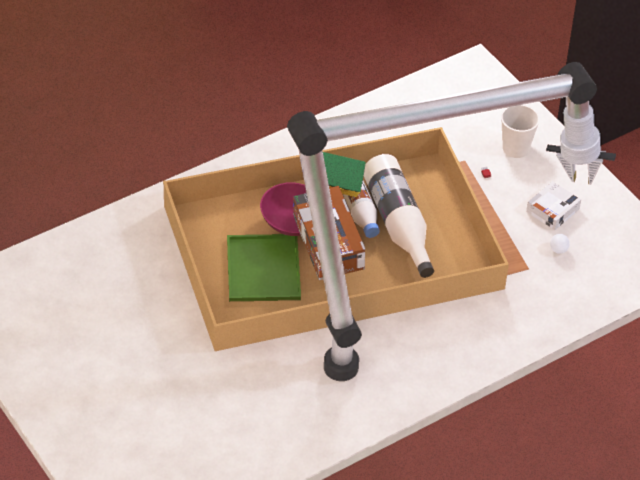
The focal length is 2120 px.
For this image, is the bottle at (398, 209) less than 3 meters away from the camera?
A. No
B. Yes
A. No

Give me the range from the camera to the ball at (559, 243).
A. 1.76 meters
B. 2.74 meters
C. 4.28 meters
D. 6.68 meters
C. 4.28 meters

I need to know if the box at (553, 205) is closer than 10 meters to the camera.
A. No
B. Yes
B. Yes

Calculate the distance from the box at (553, 205) to point (388, 142).
A. 0.55 meters
B. 0.24 meters
C. 0.16 meters
D. 0.37 meters
D. 0.37 meters

what is distance between the ball at (559, 243) and the bottle at (398, 209)
A. 0.59 meters
B. 1.06 meters
C. 0.33 meters
C. 0.33 meters

What's the distance from my viewpoint to point (388, 142)?
A. 2.28 meters
B. 4.41 meters
C. 8.55 meters
B. 4.41 meters

For this image, determine the depth of point (377, 141).
A. 23.90 meters
B. 13.60 meters
C. 7.74 meters
D. 4.40 meters
D. 4.40 meters

